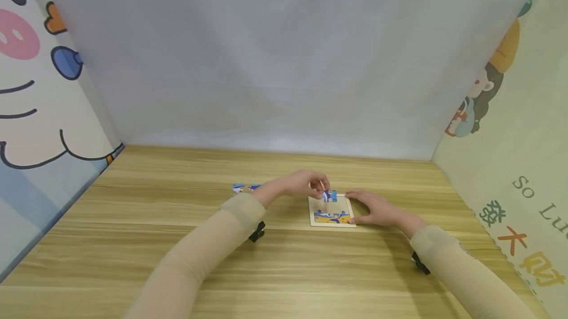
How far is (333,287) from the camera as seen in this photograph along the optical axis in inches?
17.20

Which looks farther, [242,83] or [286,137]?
[286,137]

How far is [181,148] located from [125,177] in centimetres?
17.7

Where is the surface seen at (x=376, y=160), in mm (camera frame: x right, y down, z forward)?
(298, 2, 731)

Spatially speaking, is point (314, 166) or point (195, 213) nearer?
point (195, 213)

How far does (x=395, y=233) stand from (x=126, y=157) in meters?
0.769

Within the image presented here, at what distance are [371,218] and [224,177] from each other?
404 millimetres

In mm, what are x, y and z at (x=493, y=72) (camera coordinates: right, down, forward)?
(520, -240, 559)

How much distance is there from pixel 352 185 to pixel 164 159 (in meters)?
0.557

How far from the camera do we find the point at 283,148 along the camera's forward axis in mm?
739

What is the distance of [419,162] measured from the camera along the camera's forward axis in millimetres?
751

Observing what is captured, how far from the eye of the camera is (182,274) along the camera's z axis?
0.290 m

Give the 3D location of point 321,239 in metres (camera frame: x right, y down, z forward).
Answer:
(0.085, 0.202, 0.516)

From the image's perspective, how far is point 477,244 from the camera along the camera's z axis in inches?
20.22

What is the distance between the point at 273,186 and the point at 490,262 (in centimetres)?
50.1

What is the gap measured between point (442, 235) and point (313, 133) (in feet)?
1.439

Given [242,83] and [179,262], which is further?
[242,83]

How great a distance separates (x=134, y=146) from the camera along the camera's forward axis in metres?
0.722

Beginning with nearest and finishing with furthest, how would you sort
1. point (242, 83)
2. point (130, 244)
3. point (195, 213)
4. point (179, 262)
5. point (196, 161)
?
point (179, 262) → point (130, 244) → point (195, 213) → point (242, 83) → point (196, 161)

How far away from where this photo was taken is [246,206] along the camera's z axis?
0.395m

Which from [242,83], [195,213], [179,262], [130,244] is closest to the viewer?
[179,262]

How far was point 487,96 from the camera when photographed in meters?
0.567

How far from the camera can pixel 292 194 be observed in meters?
0.477
